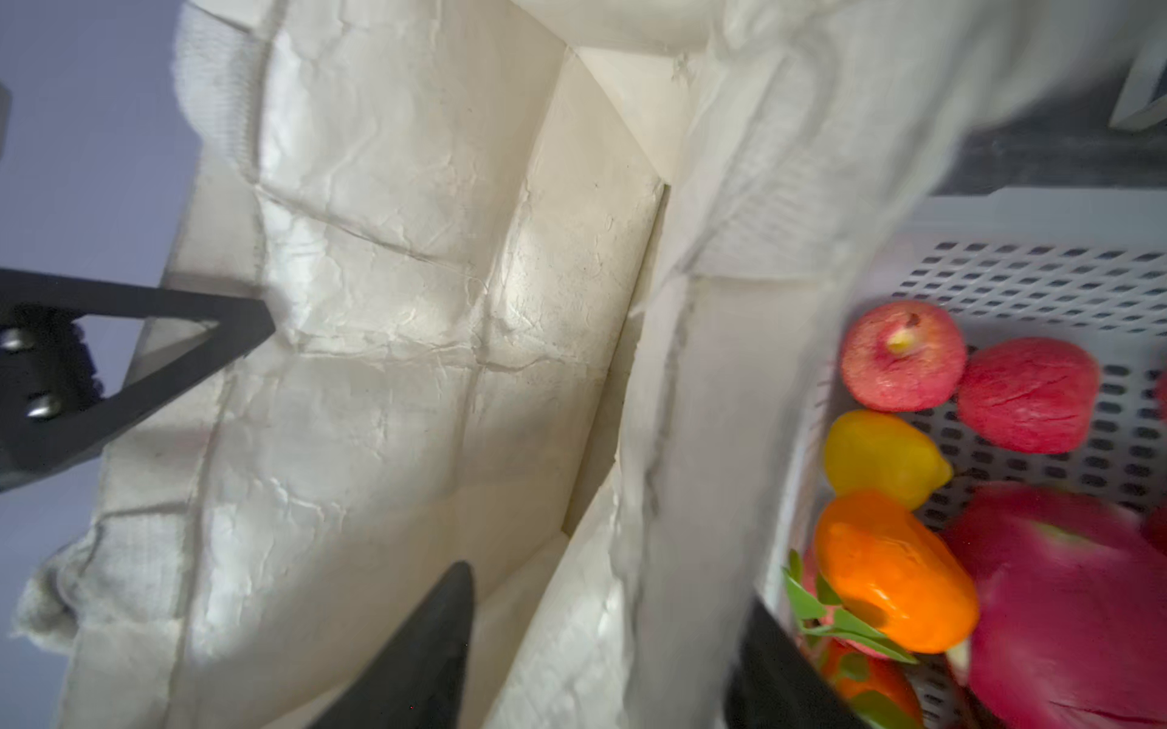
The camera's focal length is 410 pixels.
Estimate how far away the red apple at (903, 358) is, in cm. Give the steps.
Physical size ≈ 5.4 cm
Opposite edges: (901, 302), (905, 410)
Size in pixels = √((905 - 901)² + (410 - 302)²) = 108 px
Distance = focal length · physical size / size in pixels = 410 · 5.4 / 108 = 20.5 cm
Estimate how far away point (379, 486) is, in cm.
20.0
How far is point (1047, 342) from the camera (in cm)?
20.0
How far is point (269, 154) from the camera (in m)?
0.138
